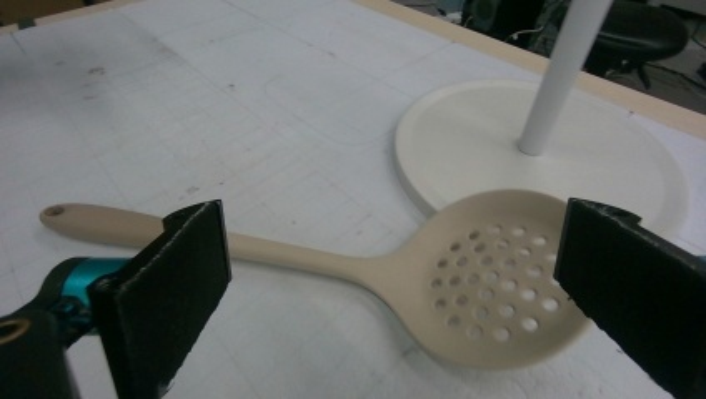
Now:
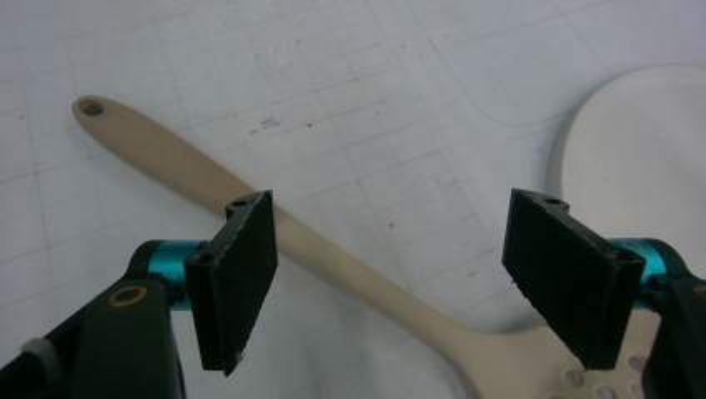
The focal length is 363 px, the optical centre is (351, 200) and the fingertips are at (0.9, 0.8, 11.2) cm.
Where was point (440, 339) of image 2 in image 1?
[347, 272]
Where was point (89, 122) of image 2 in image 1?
[53, 220]
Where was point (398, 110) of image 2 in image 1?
[282, 157]
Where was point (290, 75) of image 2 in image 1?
[201, 160]
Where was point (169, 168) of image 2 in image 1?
[120, 229]
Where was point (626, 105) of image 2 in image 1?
[426, 110]
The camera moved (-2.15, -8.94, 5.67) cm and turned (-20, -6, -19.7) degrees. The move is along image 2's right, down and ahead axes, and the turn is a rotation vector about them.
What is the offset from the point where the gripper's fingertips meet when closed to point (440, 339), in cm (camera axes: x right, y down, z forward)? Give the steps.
Same point in image 1: (347, 272)
Lens distortion: small
Corrected for the turn = (347, 272) rotated by (20, 6, 19.7) degrees = (382, 147)
Disparity in y = 147 − 339 = -192 px
Pixels from centre = 147 − 200 = -53 px
Depth = (focal length × move down − pixels from centre × move ahead) / disparity = (363 × (-8.94) − (-53) × 5.67) / (-192) = (-3245.22 − (-300.51)) / (-192) = -2944.71 / (-192) = 15.3 cm
Right of the camera = (x − centre x) × depth / focal length = (440 − 351) × 15.3 / 363 = 3.8 cm
Down from the camera = (y − centre y) × depth / focal length = (339 − 200) × 15.3 / 363 = 5.9 cm
From the fingertips = (right, down, depth) − fingertips = (3.8, 5.9, 15.3) − (0.9, 0.8, 11.2) = (2.9, 5.1, 4.1) cm
Between the fingers? no
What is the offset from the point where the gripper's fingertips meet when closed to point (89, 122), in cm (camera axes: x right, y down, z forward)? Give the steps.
Same point in image 1: (53, 220)
Lens distortion: small
Corrected for the turn = (53, 220) rotated by (20, 6, 19.7) degrees = (121, -3)
Disparity in y = -3 − 122 = -125 px
Pixels from centre = -3 − 200 = -203 px
Depth = (focal length × move down − pixels from centre × move ahead) / disparity = (363 × (-8.94) − (-203) × 5.67) / (-125) = (-3245.22 − (-1151.01)) / (-125) = -2094.21 / (-125) = 16.8 cm
Right of the camera ≈ -12.3 cm
Down from the camera ≈ -3.7 cm
From the fingertips = (right, down, depth) − fingertips = (-12.3, -3.7, 16.8) − (0.9, 0.8, 11.2) = (-13.2, -4.5, 5.6) cm
Between the fingers? no
